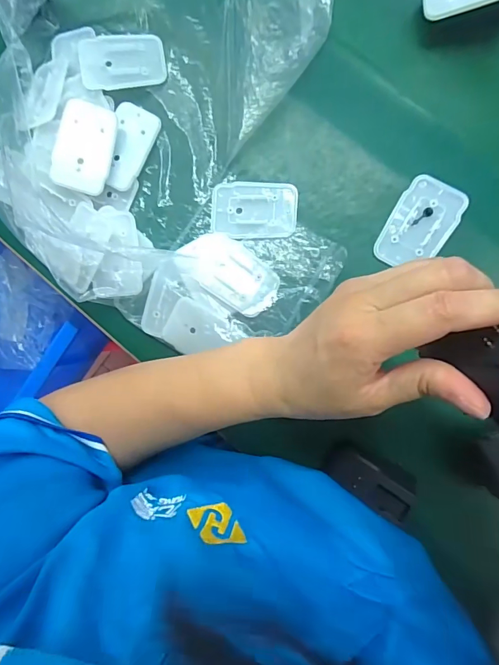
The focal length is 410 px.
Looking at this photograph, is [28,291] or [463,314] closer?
[463,314]

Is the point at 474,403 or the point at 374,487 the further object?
the point at 374,487

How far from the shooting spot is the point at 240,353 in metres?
0.25

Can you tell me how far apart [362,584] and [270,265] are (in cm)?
22.4

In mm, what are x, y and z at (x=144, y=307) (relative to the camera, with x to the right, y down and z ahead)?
(-91, -21, 347)

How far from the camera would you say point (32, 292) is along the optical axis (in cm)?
57.0

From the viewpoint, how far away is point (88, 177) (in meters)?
0.33

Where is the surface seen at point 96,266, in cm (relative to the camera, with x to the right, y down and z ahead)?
(-12.8, -5.6, 33.6)

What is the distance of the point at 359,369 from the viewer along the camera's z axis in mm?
192

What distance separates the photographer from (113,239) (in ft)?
1.09

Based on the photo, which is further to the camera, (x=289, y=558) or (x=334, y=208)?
(x=334, y=208)

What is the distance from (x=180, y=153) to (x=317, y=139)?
113 mm

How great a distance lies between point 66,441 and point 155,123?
0.27m

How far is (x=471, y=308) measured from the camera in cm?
17.2

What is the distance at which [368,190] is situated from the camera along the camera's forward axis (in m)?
0.34

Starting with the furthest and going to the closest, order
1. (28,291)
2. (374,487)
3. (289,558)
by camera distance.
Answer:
(28,291) > (374,487) > (289,558)

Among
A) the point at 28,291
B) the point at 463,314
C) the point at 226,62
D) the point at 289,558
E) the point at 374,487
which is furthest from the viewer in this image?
the point at 28,291

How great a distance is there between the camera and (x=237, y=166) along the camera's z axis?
34.3 centimetres

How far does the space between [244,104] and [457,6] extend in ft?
0.52

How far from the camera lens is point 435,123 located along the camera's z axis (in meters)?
0.33

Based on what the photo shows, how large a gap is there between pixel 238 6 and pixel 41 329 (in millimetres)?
495

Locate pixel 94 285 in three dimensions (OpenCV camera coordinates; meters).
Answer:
(-0.133, -0.040, 0.344)

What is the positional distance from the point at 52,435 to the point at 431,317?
0.23 metres
